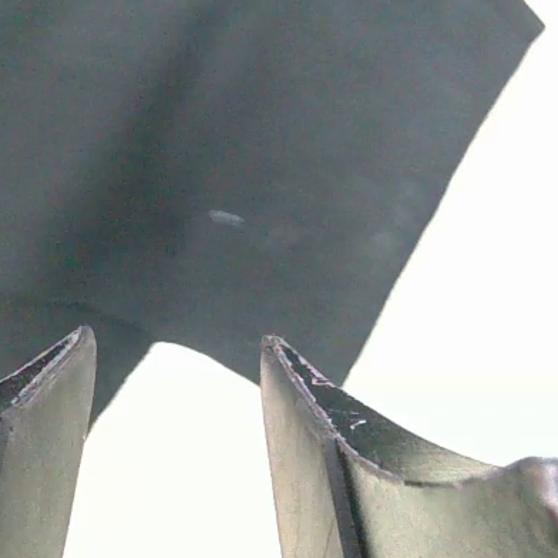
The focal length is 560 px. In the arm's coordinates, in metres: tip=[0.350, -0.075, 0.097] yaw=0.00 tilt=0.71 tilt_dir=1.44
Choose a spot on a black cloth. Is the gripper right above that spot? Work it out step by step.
Black cloth: at (198, 138)
Spot straight below the gripper: (162, 284)
Gap right in the image ≈ 0.014 m
Gap up in the image ≈ 0.060 m
Image right, in the arm's axes = (cos(yaw), sin(yaw)) = (cos(0.00), sin(0.00)) = (1.000, 0.000)
Image up, in the arm's axes = (-sin(yaw), cos(yaw)) = (0.000, 1.000)
Move = gap right × image right + gap up × image up = 0.014 × (1.000, 0.000) + 0.060 × (0.000, 1.000) = (0.014, 0.060) m
Goal = tip + move = (0.350, -0.075) + (0.014, 0.060) = (0.364, -0.015) m
Distance to move = √(0.014² + 0.060²) = 0.062 m
Lined up (within 0.02 m)? 0.062 ≥ 0.02, so no
